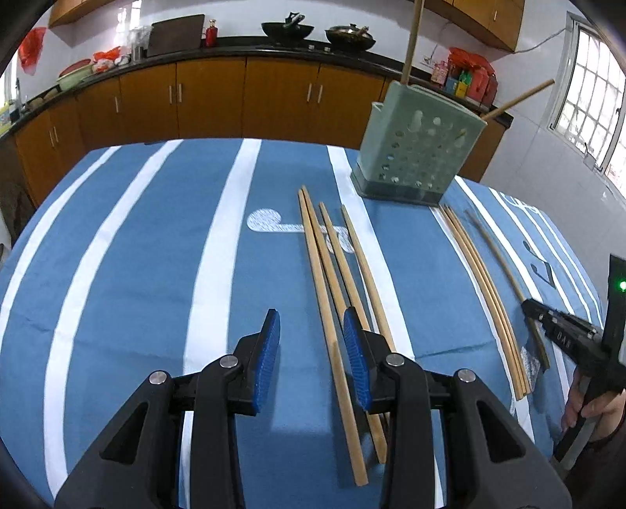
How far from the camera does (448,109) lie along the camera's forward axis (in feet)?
0.619

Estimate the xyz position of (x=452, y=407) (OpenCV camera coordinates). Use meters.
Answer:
(0.048, 0.052, 0.060)

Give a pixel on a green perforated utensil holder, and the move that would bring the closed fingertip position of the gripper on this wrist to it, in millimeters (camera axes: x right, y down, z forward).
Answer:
[414, 156], offset (116, -145, 110)

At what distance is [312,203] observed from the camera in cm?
25.5

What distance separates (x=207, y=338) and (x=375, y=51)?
6.657ft

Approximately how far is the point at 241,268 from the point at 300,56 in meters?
1.245

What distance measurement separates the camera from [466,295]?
0.206 meters

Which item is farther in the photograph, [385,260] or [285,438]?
[385,260]

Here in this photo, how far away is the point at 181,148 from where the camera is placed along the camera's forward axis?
298mm

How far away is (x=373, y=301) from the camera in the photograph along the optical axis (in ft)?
0.598

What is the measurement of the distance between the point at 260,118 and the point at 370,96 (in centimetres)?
63.2

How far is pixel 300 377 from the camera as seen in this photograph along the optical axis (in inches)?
5.39

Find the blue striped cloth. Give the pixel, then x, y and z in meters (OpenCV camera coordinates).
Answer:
[137, 255], at (-0.153, 0.001, 0.171)

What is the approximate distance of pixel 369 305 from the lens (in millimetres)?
183

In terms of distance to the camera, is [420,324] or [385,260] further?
[385,260]

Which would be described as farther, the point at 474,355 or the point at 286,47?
the point at 286,47

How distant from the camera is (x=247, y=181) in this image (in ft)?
0.861

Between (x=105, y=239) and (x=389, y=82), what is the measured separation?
4.769 feet

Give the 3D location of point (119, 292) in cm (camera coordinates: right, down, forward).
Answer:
(-15.2, 3.0, 14.4)
